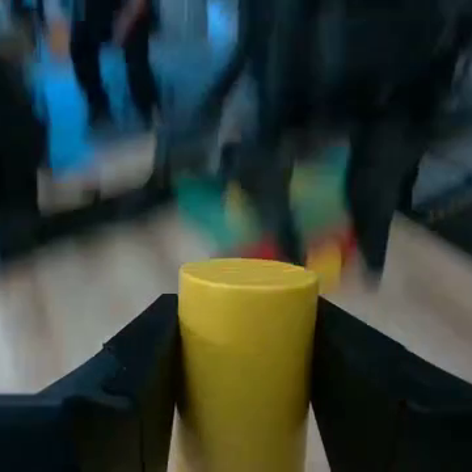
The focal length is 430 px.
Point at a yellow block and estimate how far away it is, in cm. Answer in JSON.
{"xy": [247, 296], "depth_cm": 7.8}
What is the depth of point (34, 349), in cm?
35.9
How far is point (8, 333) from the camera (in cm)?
37.6
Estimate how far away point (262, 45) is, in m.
0.226
